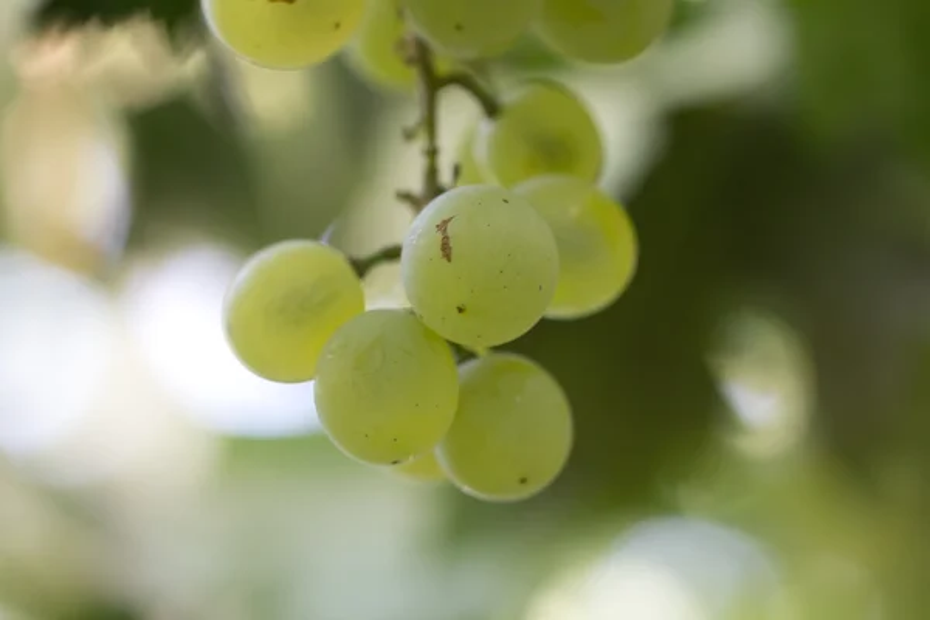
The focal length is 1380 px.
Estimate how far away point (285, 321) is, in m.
0.157
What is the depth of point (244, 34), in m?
0.154
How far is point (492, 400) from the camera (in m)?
0.155
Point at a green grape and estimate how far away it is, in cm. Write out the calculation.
Position in the image: (479, 265)
Edges: (468, 186), (490, 346)
Apparent span = sqrt((490 - 468)^2 + (346 - 186)^2) = 162 px
Actual span: about 1.6 cm
Distance = focal length * actual span / apparent span = 1380 * 1.6 / 162 = 13.6 cm
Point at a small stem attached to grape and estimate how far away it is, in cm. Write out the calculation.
Position in the image: (431, 115)
Edges: (420, 210), (428, 44)
Apparent span = sqrt((428 - 420)^2 + (210 - 44)^2) = 166 px
Actual span: about 2.0 cm
Distance = focal length * actual span / apparent span = 1380 * 2.0 / 166 = 16.6 cm
